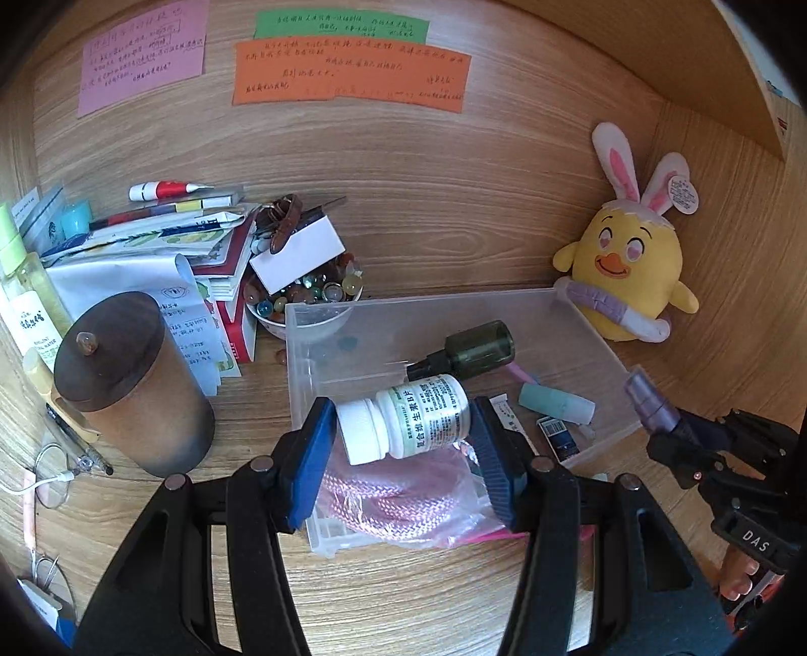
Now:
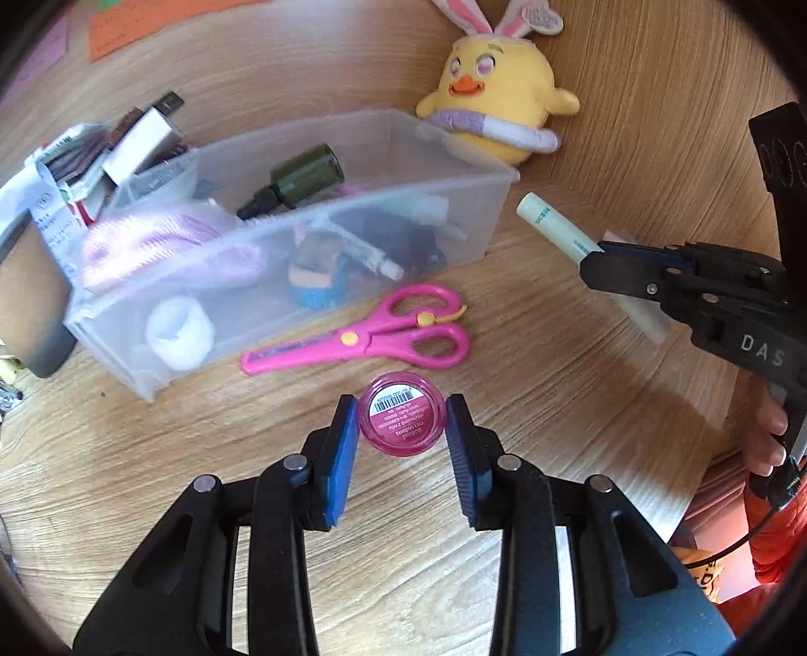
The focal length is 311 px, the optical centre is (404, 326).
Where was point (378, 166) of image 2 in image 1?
[527, 334]
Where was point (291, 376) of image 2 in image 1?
[469, 552]
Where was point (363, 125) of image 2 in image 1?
[531, 301]
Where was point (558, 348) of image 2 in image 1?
hidden
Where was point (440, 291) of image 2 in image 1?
hidden
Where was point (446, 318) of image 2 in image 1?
hidden
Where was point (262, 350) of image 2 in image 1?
hidden
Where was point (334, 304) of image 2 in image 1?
hidden
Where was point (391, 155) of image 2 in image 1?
[541, 328]
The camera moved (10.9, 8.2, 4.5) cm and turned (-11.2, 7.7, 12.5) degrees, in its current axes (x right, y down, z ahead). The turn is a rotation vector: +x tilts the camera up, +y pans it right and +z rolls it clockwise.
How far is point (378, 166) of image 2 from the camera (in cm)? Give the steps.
In image 1: (527, 334)
Lens distortion: too large to triangulate
Depth: about 28.4 cm
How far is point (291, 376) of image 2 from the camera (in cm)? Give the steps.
In image 1: (469, 552)
Lens distortion: too large to triangulate
Depth: about 15.7 cm
